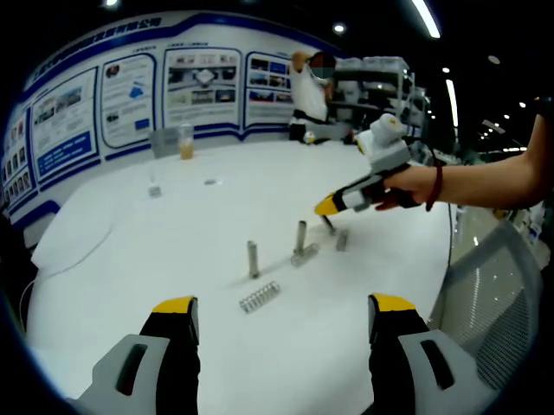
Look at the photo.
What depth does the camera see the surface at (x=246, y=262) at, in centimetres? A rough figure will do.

26cm

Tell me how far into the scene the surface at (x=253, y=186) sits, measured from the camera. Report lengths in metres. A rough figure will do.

0.51m

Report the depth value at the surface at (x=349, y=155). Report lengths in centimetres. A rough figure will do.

103cm

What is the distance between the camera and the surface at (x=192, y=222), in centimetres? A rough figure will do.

34cm

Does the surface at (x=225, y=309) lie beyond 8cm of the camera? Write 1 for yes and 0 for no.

1

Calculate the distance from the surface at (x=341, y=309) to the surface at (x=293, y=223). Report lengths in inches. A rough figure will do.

8in

